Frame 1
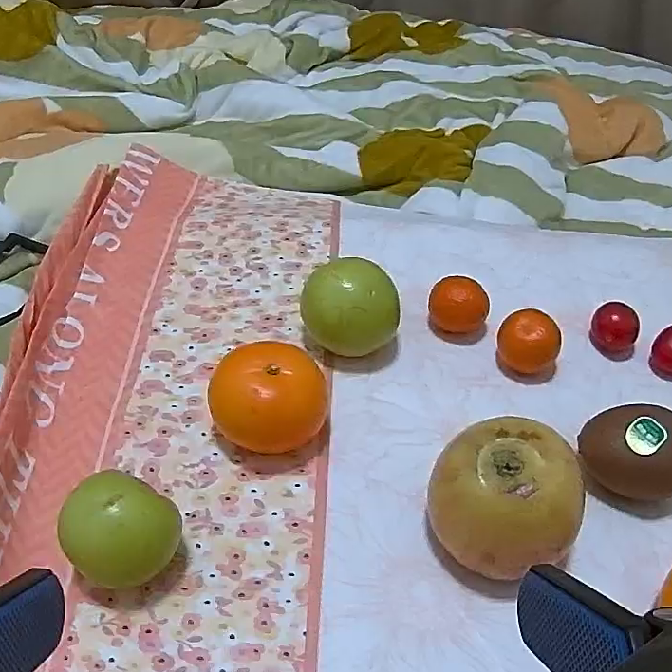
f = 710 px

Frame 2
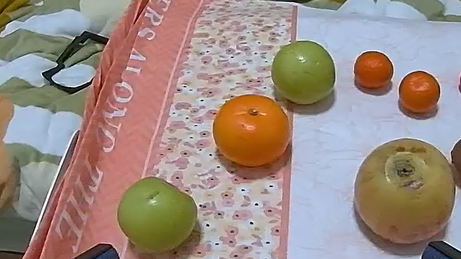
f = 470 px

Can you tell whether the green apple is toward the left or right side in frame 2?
Left.

